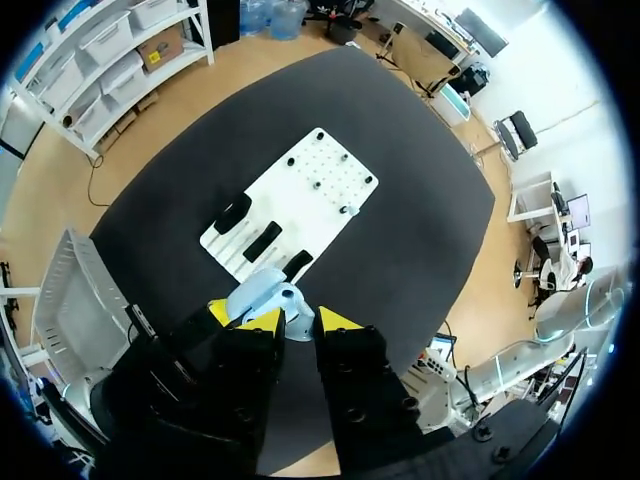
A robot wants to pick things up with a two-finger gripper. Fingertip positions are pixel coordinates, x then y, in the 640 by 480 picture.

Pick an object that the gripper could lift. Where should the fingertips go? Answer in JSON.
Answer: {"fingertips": [[341, 222], [355, 203]]}

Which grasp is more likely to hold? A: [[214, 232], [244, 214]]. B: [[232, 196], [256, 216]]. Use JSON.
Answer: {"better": "B", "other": "finger_hits_object"}

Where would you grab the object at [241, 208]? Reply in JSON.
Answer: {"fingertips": [[223, 205], [244, 227]]}

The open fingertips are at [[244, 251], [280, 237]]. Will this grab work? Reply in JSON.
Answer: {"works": false, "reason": "finger_hits_object"}

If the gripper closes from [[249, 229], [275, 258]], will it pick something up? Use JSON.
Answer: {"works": true}

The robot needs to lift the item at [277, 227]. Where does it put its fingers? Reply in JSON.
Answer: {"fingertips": [[252, 234], [272, 253]]}

